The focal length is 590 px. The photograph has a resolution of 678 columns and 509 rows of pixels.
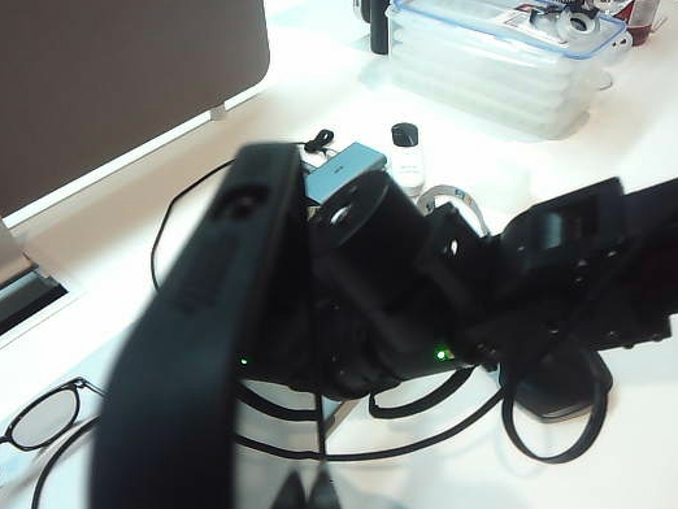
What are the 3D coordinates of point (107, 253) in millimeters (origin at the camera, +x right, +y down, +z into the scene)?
(-250, -1, 639)

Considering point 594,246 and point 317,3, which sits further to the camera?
point 317,3

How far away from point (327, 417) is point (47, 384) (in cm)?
25.0

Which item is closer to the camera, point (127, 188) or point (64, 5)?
point (64, 5)

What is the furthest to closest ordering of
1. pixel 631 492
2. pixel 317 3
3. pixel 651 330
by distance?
pixel 317 3
pixel 631 492
pixel 651 330

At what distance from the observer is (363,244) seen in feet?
0.863

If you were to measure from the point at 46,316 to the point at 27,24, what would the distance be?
284mm

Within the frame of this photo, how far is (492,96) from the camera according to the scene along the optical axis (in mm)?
779

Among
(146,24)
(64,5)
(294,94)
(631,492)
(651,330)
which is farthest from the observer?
(294,94)

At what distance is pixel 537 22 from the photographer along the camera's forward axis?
0.737 metres

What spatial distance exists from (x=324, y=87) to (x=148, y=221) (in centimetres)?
35.6

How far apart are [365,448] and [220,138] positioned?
1.609 feet

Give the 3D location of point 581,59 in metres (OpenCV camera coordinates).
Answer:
(0.278, -0.224, 0.681)

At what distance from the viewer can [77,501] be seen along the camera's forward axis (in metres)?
0.431

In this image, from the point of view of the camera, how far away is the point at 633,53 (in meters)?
0.924

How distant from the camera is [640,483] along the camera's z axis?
435 millimetres

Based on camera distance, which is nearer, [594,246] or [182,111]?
[594,246]

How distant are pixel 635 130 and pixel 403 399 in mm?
519

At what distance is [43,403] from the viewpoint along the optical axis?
1.453 feet

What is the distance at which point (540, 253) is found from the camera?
0.900ft

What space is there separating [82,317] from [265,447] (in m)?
0.243

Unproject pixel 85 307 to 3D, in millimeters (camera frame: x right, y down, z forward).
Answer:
(-251, 52, 585)

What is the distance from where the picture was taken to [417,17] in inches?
30.95
